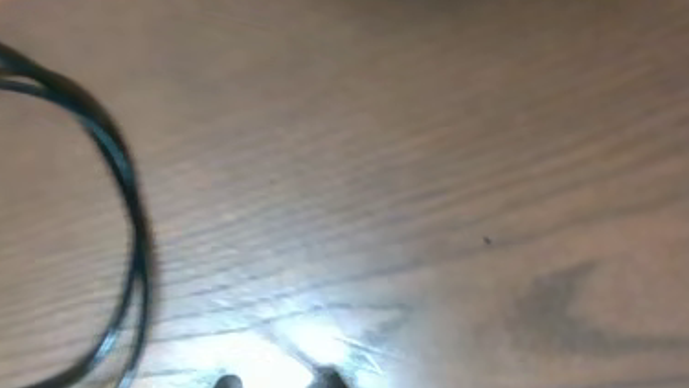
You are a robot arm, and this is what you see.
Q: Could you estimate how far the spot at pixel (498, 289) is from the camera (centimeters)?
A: 25.8
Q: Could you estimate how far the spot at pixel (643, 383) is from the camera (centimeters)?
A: 26.5
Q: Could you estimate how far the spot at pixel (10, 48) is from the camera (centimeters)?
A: 23.9
